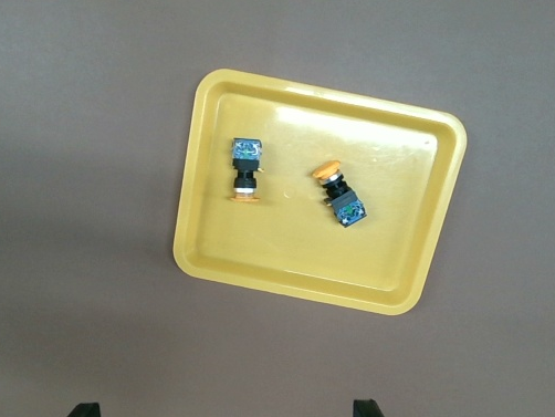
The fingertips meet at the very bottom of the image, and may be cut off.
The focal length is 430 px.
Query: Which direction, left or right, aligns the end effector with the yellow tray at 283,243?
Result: Right!
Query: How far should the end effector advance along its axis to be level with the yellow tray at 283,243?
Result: About 16.7 inches.
